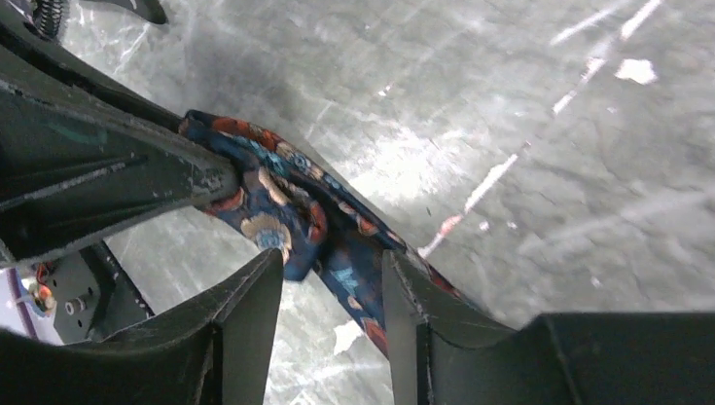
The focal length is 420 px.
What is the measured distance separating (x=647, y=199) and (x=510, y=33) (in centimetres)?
6.1

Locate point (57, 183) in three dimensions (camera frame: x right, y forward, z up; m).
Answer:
(-0.100, 0.137, 0.006)

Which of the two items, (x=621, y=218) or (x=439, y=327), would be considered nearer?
(x=439, y=327)

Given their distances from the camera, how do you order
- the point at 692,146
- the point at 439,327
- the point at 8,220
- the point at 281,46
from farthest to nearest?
the point at 281,46 > the point at 8,220 > the point at 692,146 > the point at 439,327

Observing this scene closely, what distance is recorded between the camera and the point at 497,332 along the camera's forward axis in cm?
7.5

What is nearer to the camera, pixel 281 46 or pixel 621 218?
pixel 621 218

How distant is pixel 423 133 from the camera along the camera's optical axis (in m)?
0.148

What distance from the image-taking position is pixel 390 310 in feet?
0.346

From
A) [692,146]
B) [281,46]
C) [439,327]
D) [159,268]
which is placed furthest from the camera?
[159,268]

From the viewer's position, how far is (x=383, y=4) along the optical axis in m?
0.147

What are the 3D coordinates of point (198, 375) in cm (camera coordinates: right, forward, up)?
(-2.4, 6.2, -2.6)

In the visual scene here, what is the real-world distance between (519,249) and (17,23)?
0.178 m

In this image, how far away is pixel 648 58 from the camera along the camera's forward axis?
11.1cm

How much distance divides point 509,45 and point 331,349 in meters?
0.141

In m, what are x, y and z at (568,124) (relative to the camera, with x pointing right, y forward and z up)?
(0.061, 0.124, 0.023)

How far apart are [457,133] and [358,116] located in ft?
0.129

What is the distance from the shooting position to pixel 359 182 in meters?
0.165

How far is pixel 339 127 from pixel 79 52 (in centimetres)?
20.2

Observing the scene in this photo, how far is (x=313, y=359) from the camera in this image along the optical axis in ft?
0.645

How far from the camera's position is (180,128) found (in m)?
0.159

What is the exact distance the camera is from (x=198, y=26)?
198 mm

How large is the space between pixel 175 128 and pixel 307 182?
0.178 feet

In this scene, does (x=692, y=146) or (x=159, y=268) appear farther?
(x=159, y=268)
